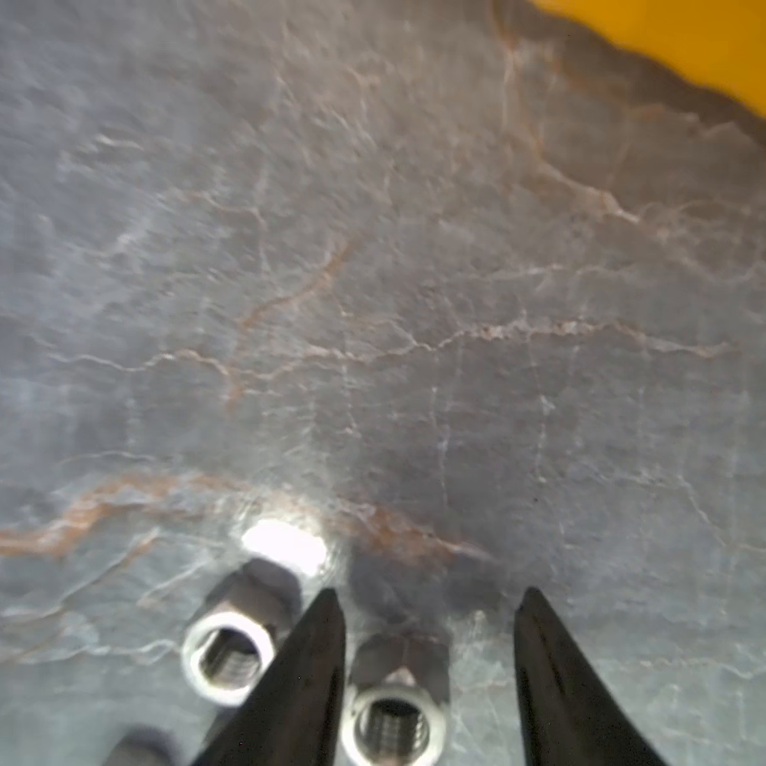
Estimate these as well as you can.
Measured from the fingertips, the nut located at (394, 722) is 2.8 centimeters away.
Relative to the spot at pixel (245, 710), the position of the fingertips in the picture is higher.
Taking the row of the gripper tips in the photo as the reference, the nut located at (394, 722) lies below it.
